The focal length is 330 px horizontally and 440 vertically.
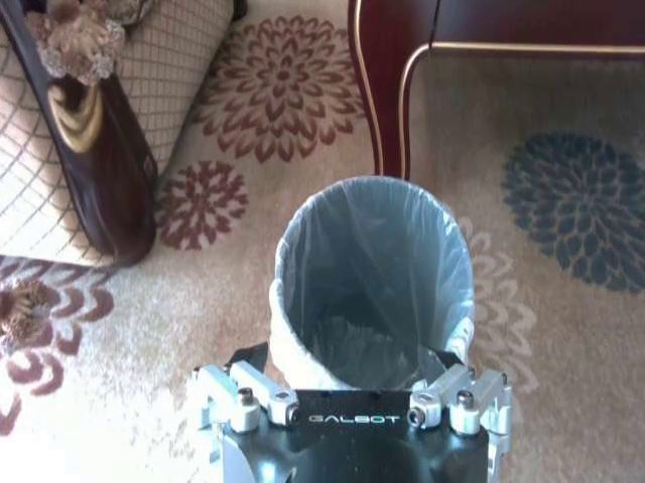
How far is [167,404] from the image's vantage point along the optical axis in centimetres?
55.5

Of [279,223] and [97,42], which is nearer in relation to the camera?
[97,42]

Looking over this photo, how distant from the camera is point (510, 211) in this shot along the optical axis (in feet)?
2.416

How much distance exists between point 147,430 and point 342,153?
24.56 inches

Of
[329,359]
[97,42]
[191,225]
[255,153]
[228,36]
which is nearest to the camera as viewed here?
[97,42]

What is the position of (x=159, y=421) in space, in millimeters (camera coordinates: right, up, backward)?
(-280, -223, -542)

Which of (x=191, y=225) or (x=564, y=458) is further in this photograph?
(x=191, y=225)

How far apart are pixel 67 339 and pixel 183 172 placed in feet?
1.258

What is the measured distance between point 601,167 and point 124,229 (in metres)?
1.101

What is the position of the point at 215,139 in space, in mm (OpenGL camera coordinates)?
(-311, 217, -905)

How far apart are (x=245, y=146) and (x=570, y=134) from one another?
87.8 centimetres

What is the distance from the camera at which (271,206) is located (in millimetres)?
771

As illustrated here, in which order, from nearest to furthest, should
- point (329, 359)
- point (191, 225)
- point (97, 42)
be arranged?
point (97, 42)
point (329, 359)
point (191, 225)

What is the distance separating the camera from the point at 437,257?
1.588ft

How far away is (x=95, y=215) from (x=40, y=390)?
24.7cm

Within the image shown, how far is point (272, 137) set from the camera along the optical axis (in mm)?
904

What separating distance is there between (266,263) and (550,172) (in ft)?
2.337

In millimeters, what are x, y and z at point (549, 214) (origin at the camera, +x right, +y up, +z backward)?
(499, 48, -733)

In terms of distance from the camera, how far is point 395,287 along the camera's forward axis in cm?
58.0

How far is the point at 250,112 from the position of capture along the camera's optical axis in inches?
38.05

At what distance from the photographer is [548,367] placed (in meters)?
0.566

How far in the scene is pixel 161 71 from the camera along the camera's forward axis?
0.785m

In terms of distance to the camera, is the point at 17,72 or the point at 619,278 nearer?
the point at 17,72
